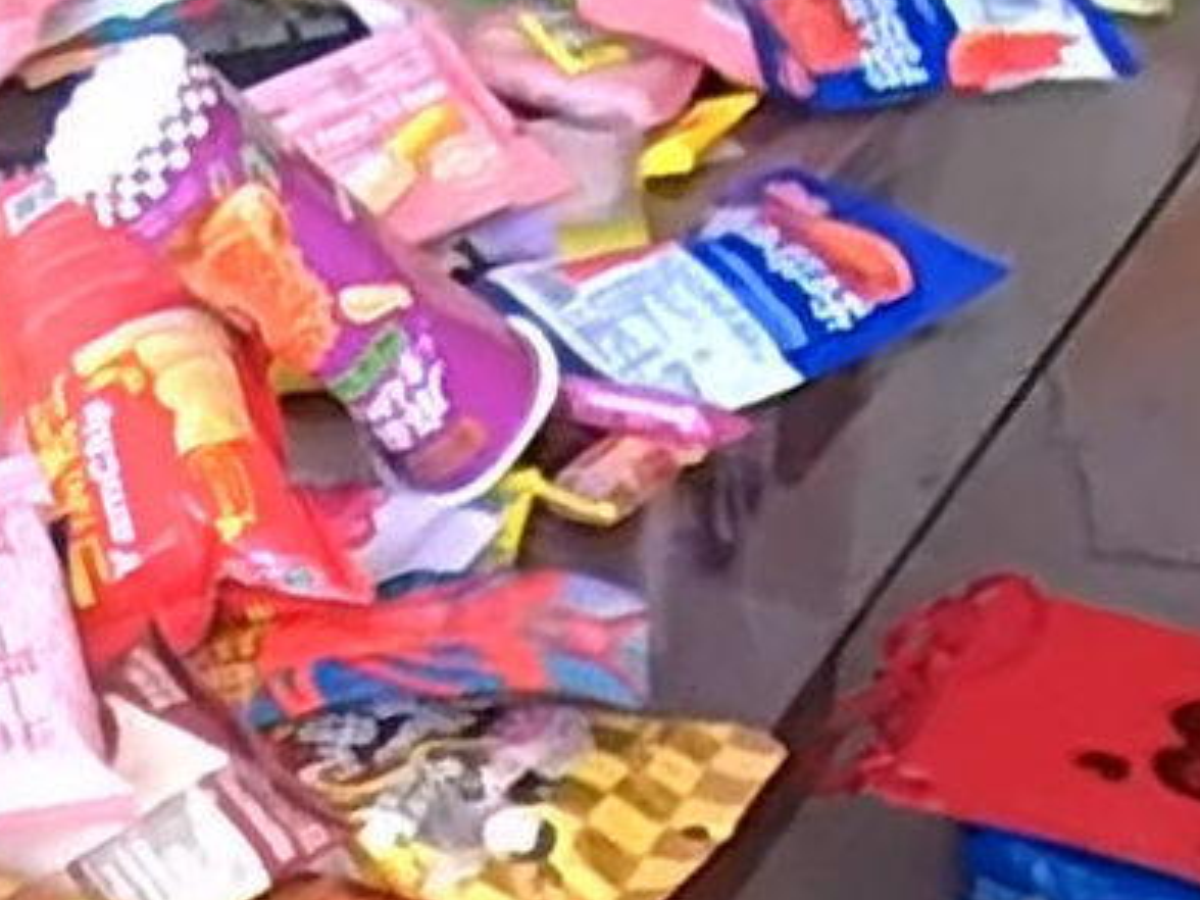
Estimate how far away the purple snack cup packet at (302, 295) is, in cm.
68.8
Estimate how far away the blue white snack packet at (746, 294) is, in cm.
82.5
